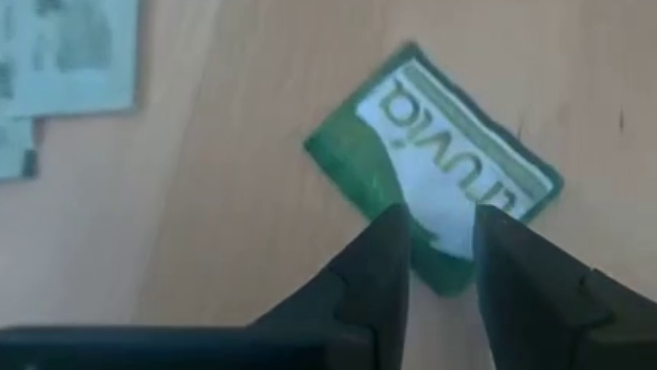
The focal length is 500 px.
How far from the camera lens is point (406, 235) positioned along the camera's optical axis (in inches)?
3.92

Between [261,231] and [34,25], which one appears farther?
[34,25]

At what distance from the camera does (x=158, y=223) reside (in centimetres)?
13.0

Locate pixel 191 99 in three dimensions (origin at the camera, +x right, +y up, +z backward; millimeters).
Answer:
(-36, 23, -135)

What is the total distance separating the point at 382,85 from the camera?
0.410 ft

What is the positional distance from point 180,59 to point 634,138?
0.119 metres

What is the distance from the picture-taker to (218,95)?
0.133 metres

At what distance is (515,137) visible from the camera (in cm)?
11.7

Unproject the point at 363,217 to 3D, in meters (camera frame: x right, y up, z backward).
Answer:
(0.009, -0.008, -0.120)

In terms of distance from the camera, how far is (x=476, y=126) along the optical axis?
0.388ft

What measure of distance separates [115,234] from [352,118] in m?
0.065

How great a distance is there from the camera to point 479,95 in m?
0.120

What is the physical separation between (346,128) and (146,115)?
0.175 feet

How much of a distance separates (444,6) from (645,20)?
0.170 feet

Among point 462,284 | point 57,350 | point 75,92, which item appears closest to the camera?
point 57,350

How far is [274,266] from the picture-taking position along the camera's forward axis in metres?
0.122

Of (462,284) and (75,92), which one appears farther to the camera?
(75,92)

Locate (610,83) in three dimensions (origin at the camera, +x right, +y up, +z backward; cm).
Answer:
(7.0, 2.5, -11.5)

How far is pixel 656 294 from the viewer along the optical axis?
0.104 meters

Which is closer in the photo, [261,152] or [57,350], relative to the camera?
[57,350]

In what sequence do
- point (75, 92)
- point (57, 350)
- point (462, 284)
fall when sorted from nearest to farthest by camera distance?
1. point (57, 350)
2. point (462, 284)
3. point (75, 92)
